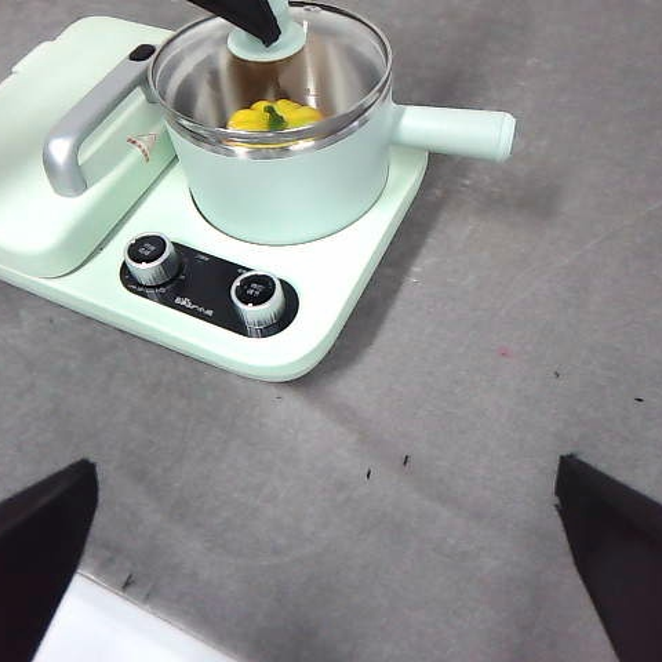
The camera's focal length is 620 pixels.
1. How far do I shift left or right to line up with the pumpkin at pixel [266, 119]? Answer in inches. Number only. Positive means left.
+1.6
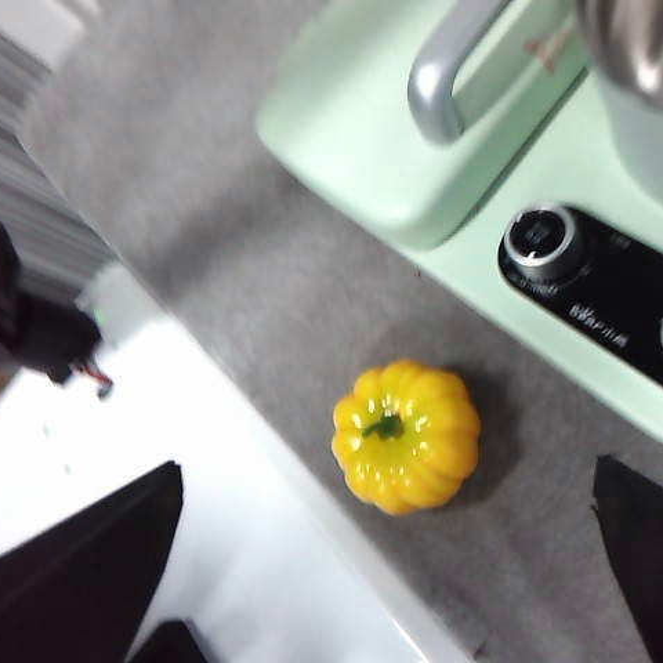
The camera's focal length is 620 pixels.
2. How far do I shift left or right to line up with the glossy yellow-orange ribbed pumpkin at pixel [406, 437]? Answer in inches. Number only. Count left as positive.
-0.3
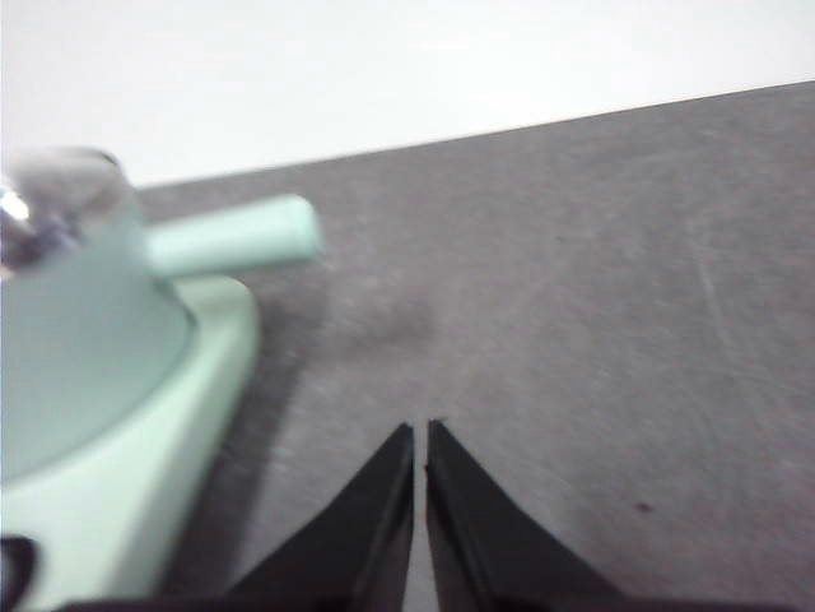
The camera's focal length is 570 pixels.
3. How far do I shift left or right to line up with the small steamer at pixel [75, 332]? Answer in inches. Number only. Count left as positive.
+5.6
